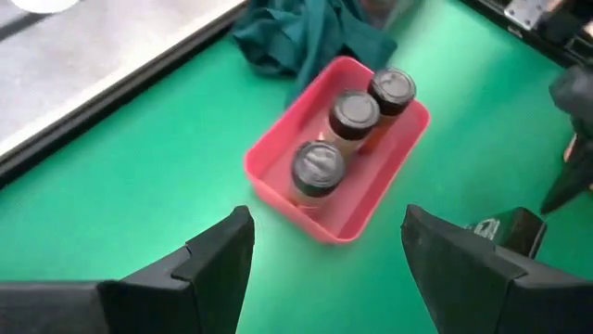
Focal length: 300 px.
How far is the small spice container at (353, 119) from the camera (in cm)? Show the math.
Real size ≈ 4.0 cm
Edge pixels: (332, 107), (367, 134)
Apparent size = √((367 − 332)² + (134 − 107)²) = 44 px
Depth = focal length × real size / apparent size = 300 × 4.0 / 44 = 27.3 cm
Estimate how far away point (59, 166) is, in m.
0.320
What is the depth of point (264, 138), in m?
0.290
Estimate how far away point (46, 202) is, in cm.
30.4
